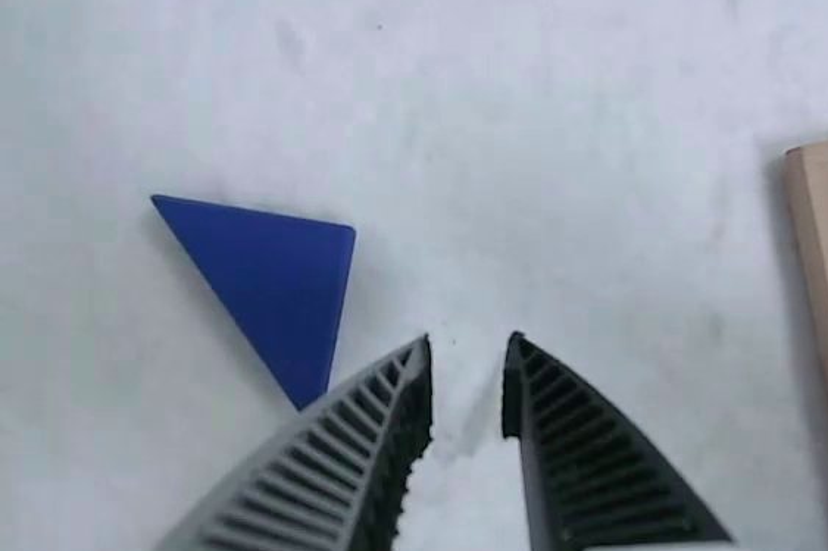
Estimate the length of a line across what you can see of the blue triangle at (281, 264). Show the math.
Real size ≈ 3.0 cm
Edges: (224, 305), (336, 225)
Size in the image = √((336 − 224)² + (305 − 225)²) = 138 px
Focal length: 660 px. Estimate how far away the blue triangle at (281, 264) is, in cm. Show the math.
Depth = focal length × real size / size in the image = 660 × 3.0 / 138 = 14.3 cm
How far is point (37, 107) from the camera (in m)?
0.156
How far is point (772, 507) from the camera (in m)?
0.156
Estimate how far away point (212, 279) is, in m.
0.147
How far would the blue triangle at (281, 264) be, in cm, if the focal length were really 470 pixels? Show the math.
Depth = focal length × real size / size in the image = 470 × 3.0 / 138 = 10.2 cm
